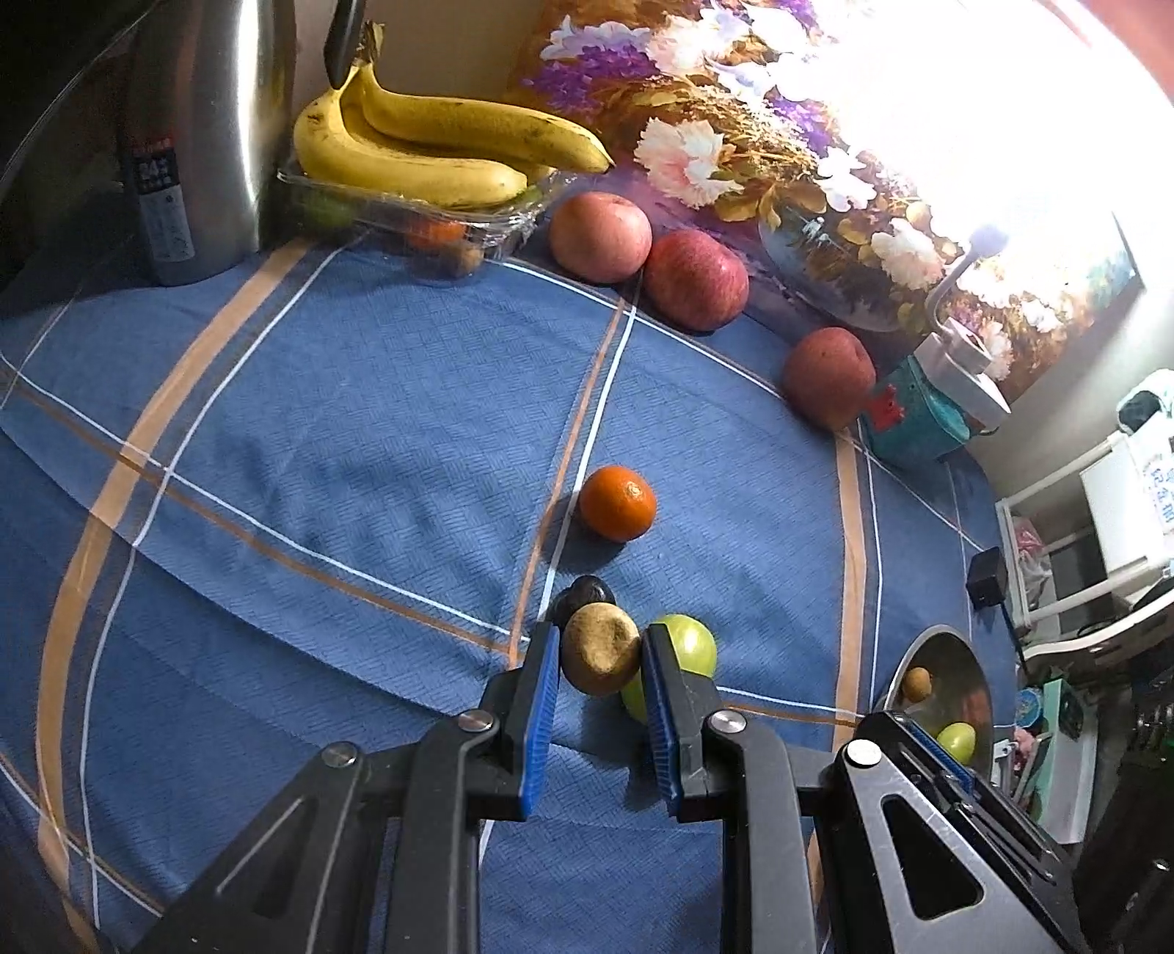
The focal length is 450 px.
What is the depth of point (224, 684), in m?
0.130
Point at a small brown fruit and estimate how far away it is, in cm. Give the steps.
Location: (601, 637)
Opposite edges: (600, 602), (600, 696)
Size in the image = 696 - 602 = 94 px
Actual size ≈ 2.7 cm
Distance = focal length * actual size / size in the image = 450 * 2.7 / 94 = 12.9 cm
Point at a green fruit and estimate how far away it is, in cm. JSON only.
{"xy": [695, 643], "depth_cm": 18.2}
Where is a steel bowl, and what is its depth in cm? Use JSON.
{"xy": [960, 697], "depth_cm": 28.4}
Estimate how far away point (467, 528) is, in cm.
19.8
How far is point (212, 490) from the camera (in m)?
0.154
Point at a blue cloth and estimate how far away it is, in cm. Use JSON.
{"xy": [328, 541], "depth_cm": 17.1}
